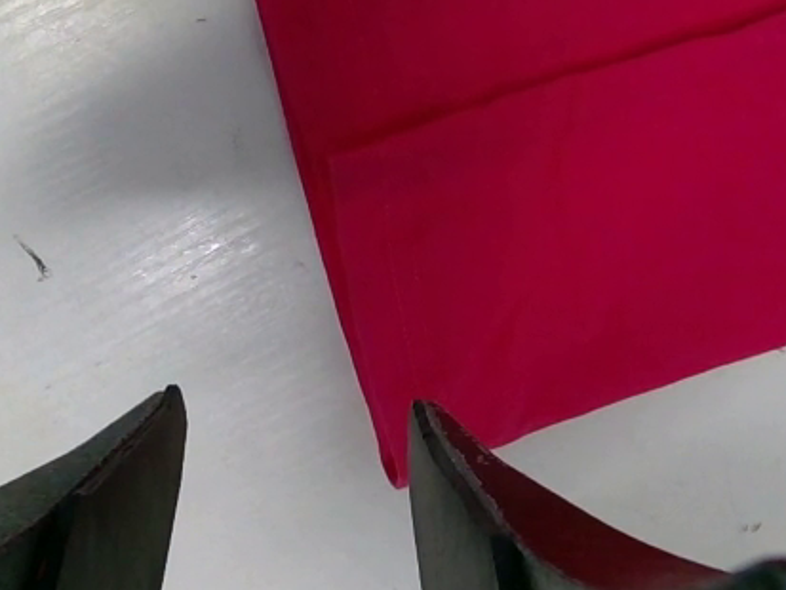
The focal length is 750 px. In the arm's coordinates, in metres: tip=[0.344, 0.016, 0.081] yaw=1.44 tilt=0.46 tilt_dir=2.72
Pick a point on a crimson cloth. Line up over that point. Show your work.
Crimson cloth: at (613, 105)
Going straight down, the gripper lands at: (272, 277)
Error right in the image ~ 0.094 m
Error up in the image ~ 0.048 m
Image right, in the arm's axes = (cos(yaw), sin(yaw)) = (cos(1.44), sin(1.44)) = (0.130, 0.991)
Image up, in the arm's axes = (-sin(yaw), cos(yaw)) = (-0.991, 0.130)
Move = error right * image right + error up * image up = 0.094 * (0.130, 0.991) + 0.048 * (-0.991, 0.130) = (-0.035, 0.099) m
Target = tip + move = (0.344, 0.016) + (-0.035, 0.099) = (0.309, 0.115) m
Length of the move = sqrt((-0.035)**2 + 0.099**2) = 0.105 m
Lined up before moving (within 0.02 m)? 0.105 >= 0.02, so no
